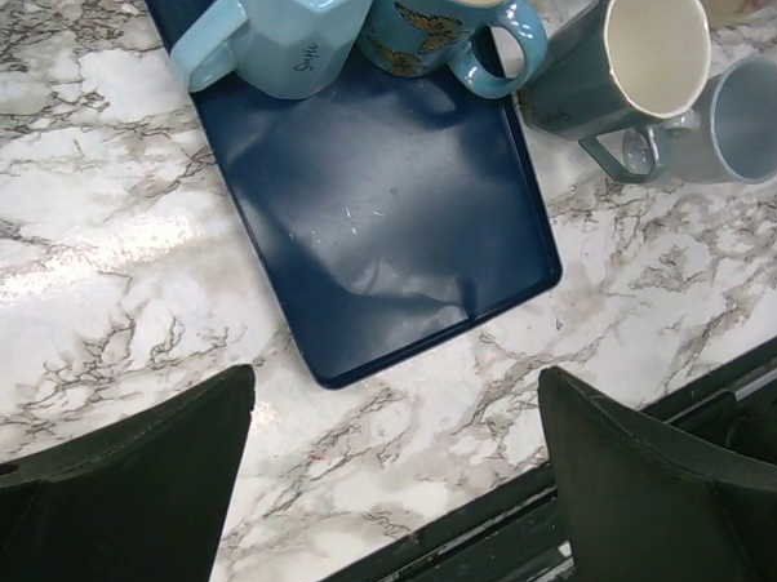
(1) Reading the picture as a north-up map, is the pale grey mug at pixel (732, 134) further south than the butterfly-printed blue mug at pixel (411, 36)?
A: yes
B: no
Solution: A
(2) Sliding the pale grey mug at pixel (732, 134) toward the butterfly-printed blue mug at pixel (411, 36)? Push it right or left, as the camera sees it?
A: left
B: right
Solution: A
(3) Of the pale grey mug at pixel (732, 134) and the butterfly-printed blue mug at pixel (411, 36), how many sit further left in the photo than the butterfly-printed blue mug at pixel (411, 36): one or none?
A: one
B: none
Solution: B
